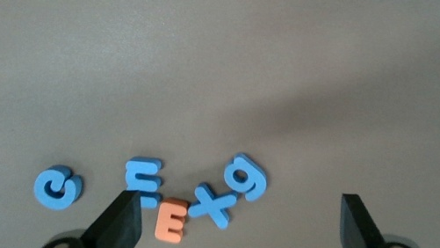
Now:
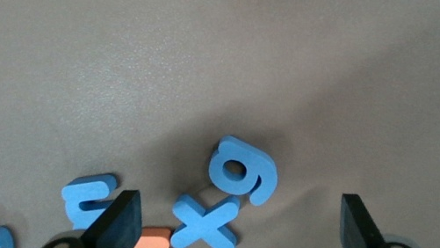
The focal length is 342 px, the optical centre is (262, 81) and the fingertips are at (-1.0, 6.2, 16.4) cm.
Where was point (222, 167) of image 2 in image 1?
[233, 172]
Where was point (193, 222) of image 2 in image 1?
[205, 201]
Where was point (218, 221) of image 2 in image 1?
[221, 205]
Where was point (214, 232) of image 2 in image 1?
[217, 211]
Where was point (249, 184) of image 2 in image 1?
[247, 186]
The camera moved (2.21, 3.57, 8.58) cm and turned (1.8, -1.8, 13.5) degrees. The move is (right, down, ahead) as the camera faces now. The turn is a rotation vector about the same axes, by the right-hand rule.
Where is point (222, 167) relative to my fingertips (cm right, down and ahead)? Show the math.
In image 1: (233, 172)
Lens distortion: small
Corrected for the turn = (233, 172) rotated by (-1.8, 1.8, -13.5) degrees = (267, 186)
Disparity in x = 267 - 222 = 45 px
Pixels from centre = 267 - 262 = 5 px
Depth = (focal length * move right - pixels from centre * move ahead) / disparity = (342 * 2.21 - 5 * 8.58) / 45 = (755.82 - 42.9) / 45 = 712.92 / 45 = 15.8 cm
Right of the camera = (x - centre x) * depth / focal length = (222 - 262) * 15.8 / 342 = -1.8 cm
Down from the camera = (y - centre y) * depth / focal length = (167 - 81) * 15.8 / 342 = 4.0 cm
Offset = (right, down, depth) - fingertips = (-1.8, 4.0, 15.8) - (-1.0, 6.2, 16.4) = (-0.8, -2.2, -0.6) cm
Would the fingertips close on that exact spot? no
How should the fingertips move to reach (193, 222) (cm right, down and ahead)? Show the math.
In image 1: (205, 201)
Lens distortion: small
Corrected for the turn = (205, 201) rotated by (-1.8, 1.8, -13.5) degrees = (246, 222)
Disparity in x = 246 - 193 = 53 px
Pixels from centre = 246 - 262 = -16 px
Depth = (focal length * move right - pixels from centre * move ahead) / disparity = (342 * 2.21 - (-16) * 8.58) / 53 = (755.82 - (-137.28)) / 53 = 893.1 / 53 = 16.9 cm
Right of the camera = (x - centre x) * depth / focal length = (193 - 262) * 16.9 / 342 = -3.4 cm
Down from the camera = (y - centre y) * depth / focal length = (222 - 81) * 16.9 / 342 = 7.0 cm
Offset = (right, down, depth) - fingertips = (-3.4, 7.0, 16.9) - (-1.0, 6.2, 16.4) = (-2.4, 0.8, 0.5) cm
Would the fingertips close on that exact spot? maybe
